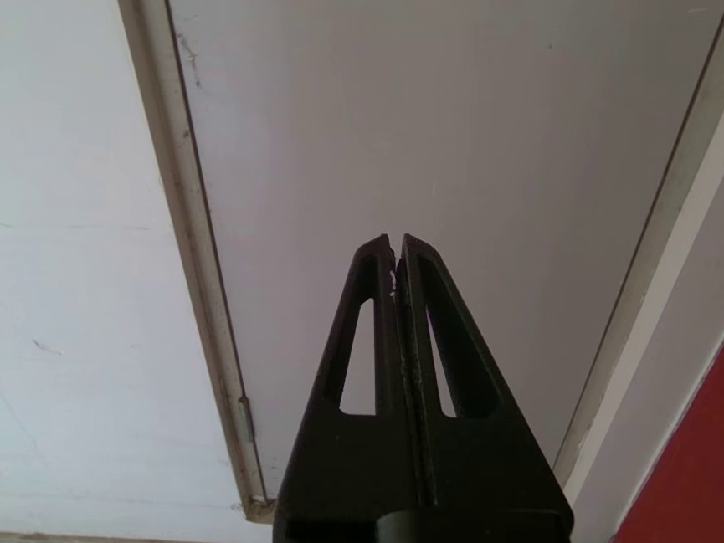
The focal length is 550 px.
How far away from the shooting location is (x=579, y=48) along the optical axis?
50.7 centimetres

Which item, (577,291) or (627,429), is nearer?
(577,291)

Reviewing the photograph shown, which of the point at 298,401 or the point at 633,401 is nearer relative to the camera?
the point at 633,401

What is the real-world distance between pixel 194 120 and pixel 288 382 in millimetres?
408

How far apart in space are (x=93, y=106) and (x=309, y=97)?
213 millimetres

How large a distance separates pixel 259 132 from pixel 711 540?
2.380 ft

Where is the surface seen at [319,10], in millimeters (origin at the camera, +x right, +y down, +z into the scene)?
(-38, -237, 497)

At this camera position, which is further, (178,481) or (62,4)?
(178,481)

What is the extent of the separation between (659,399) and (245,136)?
625 mm

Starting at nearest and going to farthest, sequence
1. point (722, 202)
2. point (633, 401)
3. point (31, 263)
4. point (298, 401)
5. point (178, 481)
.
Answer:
point (722, 202), point (31, 263), point (633, 401), point (298, 401), point (178, 481)

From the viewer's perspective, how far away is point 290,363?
0.786 m

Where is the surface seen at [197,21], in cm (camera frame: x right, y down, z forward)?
(-15.4, -23.4, 50.8)

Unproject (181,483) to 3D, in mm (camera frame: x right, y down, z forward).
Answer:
(-317, 372, 947)

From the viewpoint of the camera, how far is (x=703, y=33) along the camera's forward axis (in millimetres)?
495

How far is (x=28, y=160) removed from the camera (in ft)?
1.883

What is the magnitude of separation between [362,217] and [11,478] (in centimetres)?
86.2

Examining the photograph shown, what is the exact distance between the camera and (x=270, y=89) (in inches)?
21.38

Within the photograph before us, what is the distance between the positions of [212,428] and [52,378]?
0.246m

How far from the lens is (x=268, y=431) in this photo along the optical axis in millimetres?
887

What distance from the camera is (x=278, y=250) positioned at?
66.4 cm

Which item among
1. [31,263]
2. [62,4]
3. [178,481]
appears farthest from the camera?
[178,481]

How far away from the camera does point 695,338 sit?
26.16 inches

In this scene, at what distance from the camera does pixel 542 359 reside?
75.0 cm
